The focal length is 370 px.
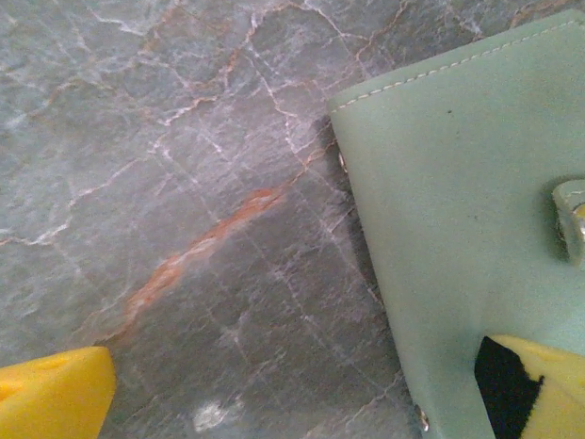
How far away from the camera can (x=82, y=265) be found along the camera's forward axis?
10.0 cm

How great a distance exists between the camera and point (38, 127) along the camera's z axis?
0.321 feet

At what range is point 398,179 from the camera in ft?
0.300

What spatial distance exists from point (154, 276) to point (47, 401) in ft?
0.125

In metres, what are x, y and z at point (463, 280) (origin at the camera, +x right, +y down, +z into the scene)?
(0.044, 0.016, 0.095)

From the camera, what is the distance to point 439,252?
0.094 meters

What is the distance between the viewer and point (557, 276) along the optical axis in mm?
95

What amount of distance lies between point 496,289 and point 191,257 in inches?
3.20

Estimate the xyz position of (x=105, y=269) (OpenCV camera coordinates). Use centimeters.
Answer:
(-5.1, 1.4, 10.1)

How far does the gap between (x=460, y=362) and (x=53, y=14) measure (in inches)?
5.61

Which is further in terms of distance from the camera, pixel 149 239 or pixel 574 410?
pixel 149 239

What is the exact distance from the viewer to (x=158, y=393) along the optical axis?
4.04 inches

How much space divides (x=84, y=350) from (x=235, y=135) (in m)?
0.066

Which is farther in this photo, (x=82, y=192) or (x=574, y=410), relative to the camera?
(x=82, y=192)

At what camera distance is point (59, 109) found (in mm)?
98

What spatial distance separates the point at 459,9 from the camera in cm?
10.7

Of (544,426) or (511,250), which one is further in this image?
(511,250)

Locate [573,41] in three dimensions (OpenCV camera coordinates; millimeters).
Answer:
(72, -46, 95)

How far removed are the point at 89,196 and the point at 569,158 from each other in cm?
12.6

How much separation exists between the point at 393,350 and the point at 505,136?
6.6 cm

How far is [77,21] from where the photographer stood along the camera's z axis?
9.8 cm
